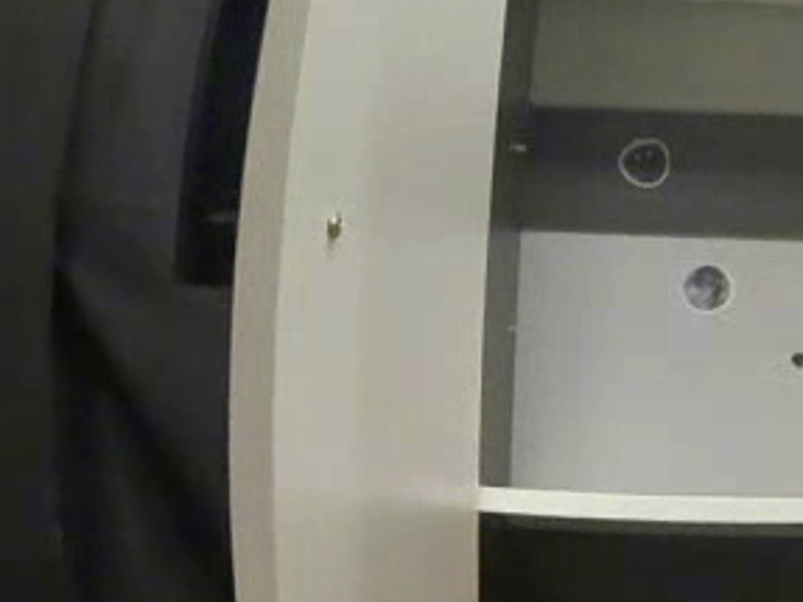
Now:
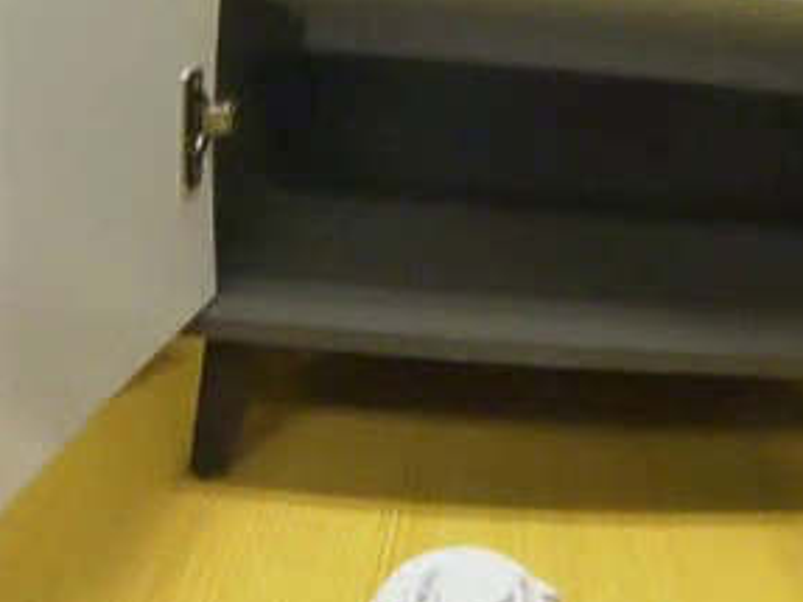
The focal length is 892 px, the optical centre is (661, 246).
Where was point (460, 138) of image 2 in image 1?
[665, 594]
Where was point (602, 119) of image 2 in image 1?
[795, 569]
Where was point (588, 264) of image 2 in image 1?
out of view
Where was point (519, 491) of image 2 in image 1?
out of view
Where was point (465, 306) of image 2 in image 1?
out of view
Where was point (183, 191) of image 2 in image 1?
out of view
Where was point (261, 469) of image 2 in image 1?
out of view
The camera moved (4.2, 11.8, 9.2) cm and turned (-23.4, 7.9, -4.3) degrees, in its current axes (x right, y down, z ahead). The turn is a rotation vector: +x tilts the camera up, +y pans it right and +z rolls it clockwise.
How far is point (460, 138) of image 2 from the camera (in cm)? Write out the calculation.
In image 1: (665, 594)
Lens distortion: too large to triangulate
Depth by eye ~ 67.0 cm
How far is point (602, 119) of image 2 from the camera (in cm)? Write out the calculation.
In image 1: (795, 569)
Lens distortion: too large to triangulate
Depth by eye ~ 67.9 cm
